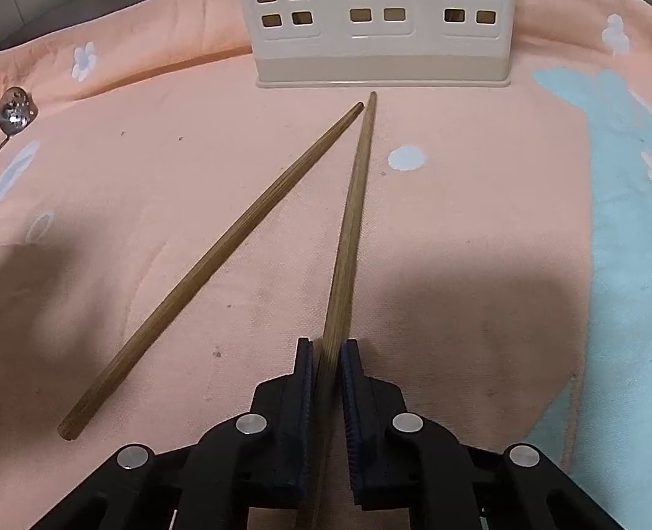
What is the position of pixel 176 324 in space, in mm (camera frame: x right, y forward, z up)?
(-60, 145, -24)

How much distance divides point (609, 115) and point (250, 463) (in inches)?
11.78

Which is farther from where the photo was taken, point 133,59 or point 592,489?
point 133,59

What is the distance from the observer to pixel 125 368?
134mm

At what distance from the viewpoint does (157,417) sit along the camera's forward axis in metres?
0.121

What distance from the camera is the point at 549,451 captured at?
0.098m

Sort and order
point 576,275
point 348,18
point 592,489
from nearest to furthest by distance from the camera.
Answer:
point 592,489 → point 576,275 → point 348,18

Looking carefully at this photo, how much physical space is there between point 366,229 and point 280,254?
0.038 metres

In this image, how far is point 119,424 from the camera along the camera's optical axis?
120 millimetres

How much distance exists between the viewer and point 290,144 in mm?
211

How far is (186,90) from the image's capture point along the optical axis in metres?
0.282

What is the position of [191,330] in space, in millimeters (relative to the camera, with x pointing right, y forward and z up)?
(-53, 143, -26)

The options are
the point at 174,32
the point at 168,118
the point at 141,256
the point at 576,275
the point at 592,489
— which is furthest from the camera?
the point at 174,32

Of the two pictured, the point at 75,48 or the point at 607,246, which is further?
the point at 75,48

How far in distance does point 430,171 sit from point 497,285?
0.072 meters

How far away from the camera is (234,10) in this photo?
27.7cm

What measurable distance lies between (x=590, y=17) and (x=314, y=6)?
26.8cm

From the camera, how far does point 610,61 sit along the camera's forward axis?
9.91 inches

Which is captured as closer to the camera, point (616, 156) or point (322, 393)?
point (322, 393)

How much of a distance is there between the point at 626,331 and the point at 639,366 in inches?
0.63

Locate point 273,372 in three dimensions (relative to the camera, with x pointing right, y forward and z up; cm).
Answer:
(-1.8, 12.9, -3.8)

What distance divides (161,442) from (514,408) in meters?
0.121

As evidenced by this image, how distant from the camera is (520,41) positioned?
276 millimetres
